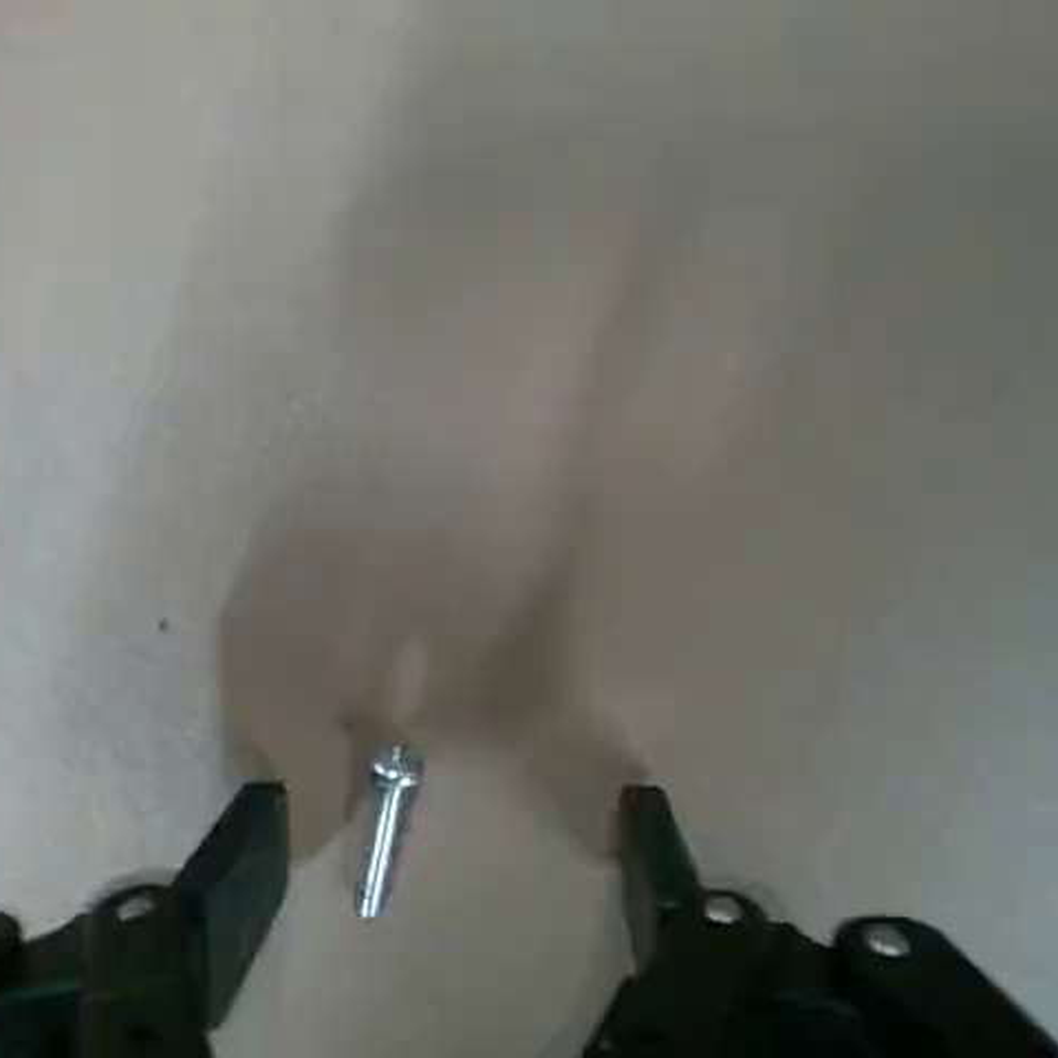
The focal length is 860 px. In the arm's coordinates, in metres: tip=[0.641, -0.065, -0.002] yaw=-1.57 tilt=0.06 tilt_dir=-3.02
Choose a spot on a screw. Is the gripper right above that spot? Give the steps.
Screw: at (384, 827)
Going straight down, the gripper lands at: (456, 818)
Gap right in the picture ≈ -0.013 m
Gap up in the picture ≈ -0.001 m
Picture right, in the arm's axes = (cos(yaw), sin(yaw)) = (cos(-1.57), sin(-1.57)) = (0.001, -1.000)
Picture up, in the arm's axes = (-sin(yaw), cos(yaw)) = (1.000, 0.001)
Move = gap right * picture right + gap up * picture up = -0.013 * (0.001, -1.000) + (-0.001) * (1.000, 0.001) = (-0.001, 0.013) m
Goal = tip + move = (0.641, -0.065) + (-0.001, 0.013) = (0.640, -0.052) m
Length of the move = sqrt((-0.001)^2 + 0.013^2) = 0.013 m
Lined up (within 0.02 m)? 0.013 < 0.02, so yes
